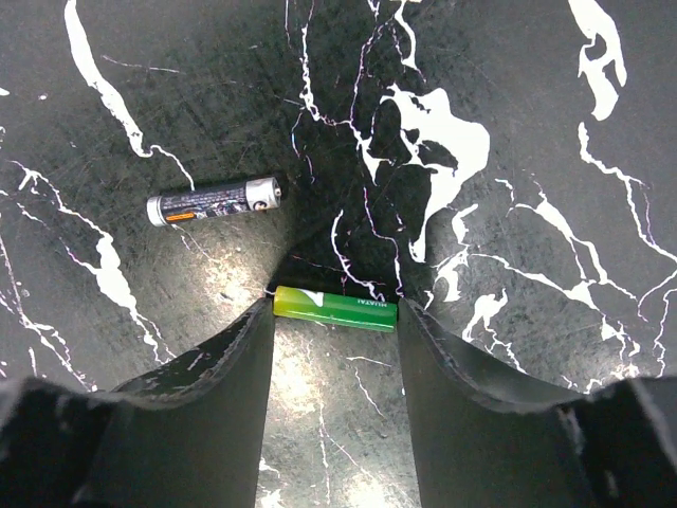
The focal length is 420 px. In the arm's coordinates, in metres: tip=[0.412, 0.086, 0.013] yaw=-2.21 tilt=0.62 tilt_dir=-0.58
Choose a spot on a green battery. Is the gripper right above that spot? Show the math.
Green battery: pixel (302, 304)
Going straight down, the gripper lands at: (337, 312)
Offset right in the picture ≈ -0.012 m
Offset up in the picture ≈ 0.005 m
Picture right, in the arm's axes = (cos(yaw), sin(yaw)) = (cos(-2.21), sin(-2.21)) = (-0.597, -0.803)
Picture up, in the arm's axes = (-sin(yaw), cos(yaw)) = (0.803, -0.597)
Move = offset right * picture right + offset up * picture up = -0.012 * (-0.597, -0.803) + 0.005 * (0.803, -0.597) = (0.011, 0.007) m
Goal = tip + move = (0.412, 0.086) + (0.011, 0.007) = (0.423, 0.093) m
Length of the move = sqrt(0.011^2 + 0.007^2) = 0.013 m
Lined up (within 0.02 m)? 0.013 < 0.02, so yes
